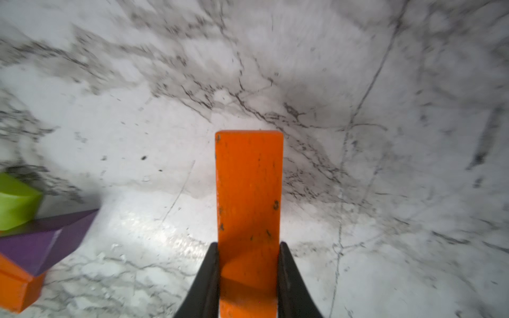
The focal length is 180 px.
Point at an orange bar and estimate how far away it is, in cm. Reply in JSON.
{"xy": [248, 150], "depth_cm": 7.4}
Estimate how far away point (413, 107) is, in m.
0.13
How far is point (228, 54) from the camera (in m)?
0.13
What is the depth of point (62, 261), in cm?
14.6
